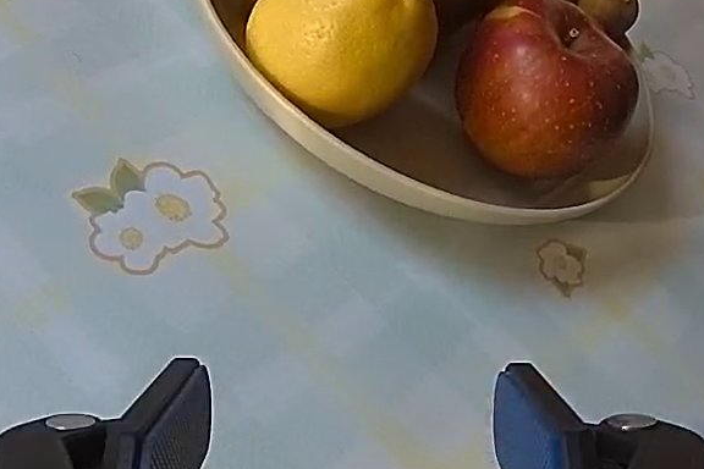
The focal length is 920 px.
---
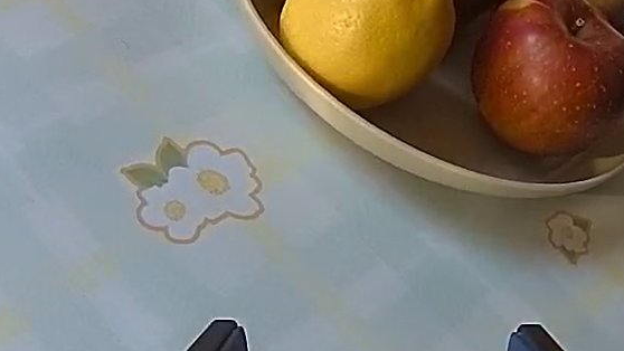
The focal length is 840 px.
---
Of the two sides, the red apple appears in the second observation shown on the right.
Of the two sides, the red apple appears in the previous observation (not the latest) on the right.
